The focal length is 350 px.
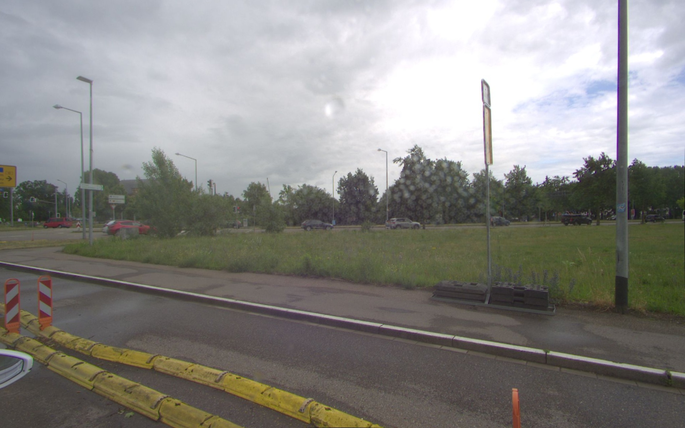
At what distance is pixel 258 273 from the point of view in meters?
9.27

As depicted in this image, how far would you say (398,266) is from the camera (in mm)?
8308

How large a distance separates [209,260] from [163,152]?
1698cm

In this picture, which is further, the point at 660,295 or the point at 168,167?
the point at 168,167

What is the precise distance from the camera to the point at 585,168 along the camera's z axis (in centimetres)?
5375

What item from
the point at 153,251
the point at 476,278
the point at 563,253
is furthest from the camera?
the point at 563,253

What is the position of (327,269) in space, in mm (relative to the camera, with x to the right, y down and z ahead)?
(-375, 1142, 8575)

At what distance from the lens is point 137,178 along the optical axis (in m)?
23.6

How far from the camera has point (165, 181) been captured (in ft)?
80.6

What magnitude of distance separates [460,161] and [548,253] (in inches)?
2496

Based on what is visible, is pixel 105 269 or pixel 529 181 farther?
pixel 529 181

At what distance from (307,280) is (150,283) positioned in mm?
3747

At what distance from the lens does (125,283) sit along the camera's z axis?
840cm

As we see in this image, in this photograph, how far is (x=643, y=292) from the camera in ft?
20.7

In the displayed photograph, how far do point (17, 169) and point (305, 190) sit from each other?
48868 millimetres

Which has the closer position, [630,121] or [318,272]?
[630,121]

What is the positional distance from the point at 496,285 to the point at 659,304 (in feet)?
7.51

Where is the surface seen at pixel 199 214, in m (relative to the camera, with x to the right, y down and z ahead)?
(-10.61, -0.41, 25.89)

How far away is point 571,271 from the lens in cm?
866

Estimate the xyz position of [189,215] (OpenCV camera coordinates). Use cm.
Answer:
(-1064, -32, 2425)

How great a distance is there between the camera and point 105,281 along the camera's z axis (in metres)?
8.91

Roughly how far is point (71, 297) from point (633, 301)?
10.5 metres

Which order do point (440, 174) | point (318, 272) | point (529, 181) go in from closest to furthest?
point (318, 272) → point (440, 174) → point (529, 181)
